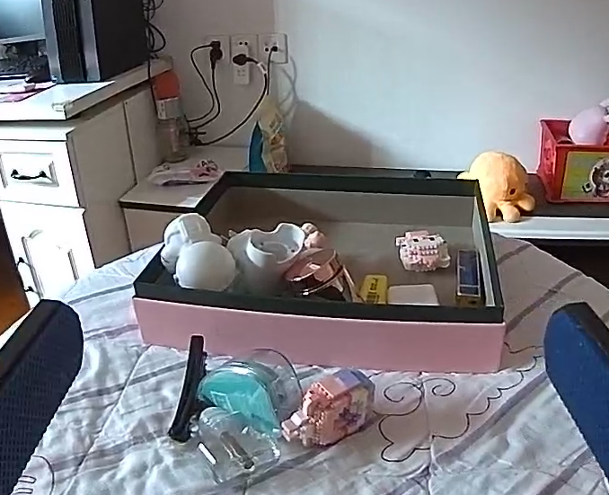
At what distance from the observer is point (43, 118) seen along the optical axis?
112.2 centimetres

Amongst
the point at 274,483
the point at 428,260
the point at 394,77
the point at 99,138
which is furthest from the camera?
the point at 394,77

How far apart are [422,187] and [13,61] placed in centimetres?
152.8

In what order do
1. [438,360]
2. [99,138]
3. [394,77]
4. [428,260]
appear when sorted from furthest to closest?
[394,77], [99,138], [428,260], [438,360]

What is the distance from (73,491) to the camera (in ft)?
0.971

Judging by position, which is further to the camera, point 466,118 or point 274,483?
point 466,118

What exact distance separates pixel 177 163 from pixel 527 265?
1168mm

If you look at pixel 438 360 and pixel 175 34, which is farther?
pixel 175 34

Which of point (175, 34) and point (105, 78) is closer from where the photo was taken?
point (105, 78)

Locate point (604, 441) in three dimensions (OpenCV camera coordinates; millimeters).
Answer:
(52, 36, 83)

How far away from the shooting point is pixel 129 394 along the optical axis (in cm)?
37.9

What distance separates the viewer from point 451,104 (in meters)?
1.432

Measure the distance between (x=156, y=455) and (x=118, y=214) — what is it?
3.712 feet

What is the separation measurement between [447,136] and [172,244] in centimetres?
119.6

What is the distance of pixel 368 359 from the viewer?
0.396 m

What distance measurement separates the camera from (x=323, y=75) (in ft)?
4.831

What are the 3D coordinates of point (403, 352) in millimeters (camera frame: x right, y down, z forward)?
(70, 76, 387)

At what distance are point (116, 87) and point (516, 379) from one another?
121.1cm

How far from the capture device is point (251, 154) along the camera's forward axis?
4.677ft

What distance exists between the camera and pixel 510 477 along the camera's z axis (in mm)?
295

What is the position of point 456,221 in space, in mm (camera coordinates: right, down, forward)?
(161, -25, 572)

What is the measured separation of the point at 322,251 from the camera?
1.478 ft

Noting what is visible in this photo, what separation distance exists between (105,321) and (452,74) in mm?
1215
